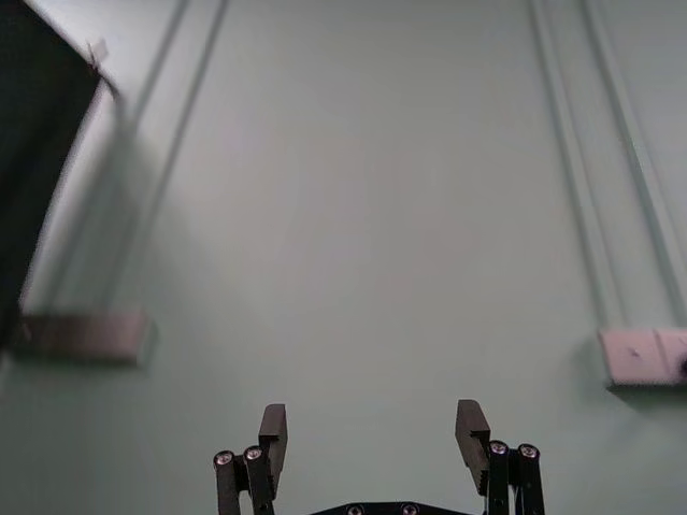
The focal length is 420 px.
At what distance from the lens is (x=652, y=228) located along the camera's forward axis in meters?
0.813

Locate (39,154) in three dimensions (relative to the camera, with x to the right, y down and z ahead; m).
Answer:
(-0.675, -0.229, 0.928)

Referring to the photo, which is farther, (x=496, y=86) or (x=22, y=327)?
(x=496, y=86)

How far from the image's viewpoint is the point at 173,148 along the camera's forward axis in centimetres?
101.9

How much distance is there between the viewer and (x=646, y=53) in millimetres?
1029

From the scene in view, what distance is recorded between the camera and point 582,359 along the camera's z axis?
2.331 ft

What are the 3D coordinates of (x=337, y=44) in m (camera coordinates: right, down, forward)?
(-0.017, -0.576, 1.141)

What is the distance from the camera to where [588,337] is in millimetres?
727

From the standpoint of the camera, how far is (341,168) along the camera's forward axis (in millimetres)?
941

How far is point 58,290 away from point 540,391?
934 mm

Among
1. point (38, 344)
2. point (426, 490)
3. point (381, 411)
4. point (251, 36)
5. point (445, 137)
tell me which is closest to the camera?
point (426, 490)

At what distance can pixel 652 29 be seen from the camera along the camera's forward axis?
3.497ft

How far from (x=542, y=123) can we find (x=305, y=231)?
0.590 metres

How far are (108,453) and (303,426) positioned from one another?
33.5 centimetres

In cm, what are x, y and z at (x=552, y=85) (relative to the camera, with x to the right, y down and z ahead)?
(49.7, -41.1, 100.5)

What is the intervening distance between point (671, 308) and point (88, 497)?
40.73 inches

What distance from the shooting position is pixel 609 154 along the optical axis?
89.9 cm

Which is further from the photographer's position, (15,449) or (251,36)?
(251,36)

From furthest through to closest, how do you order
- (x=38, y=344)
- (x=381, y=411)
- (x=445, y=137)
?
(x=445, y=137)
(x=38, y=344)
(x=381, y=411)

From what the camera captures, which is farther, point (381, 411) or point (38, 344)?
point (38, 344)

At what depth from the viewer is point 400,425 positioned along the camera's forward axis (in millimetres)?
687

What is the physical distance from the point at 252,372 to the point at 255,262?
21.9 centimetres

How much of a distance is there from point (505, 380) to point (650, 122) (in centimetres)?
68.6
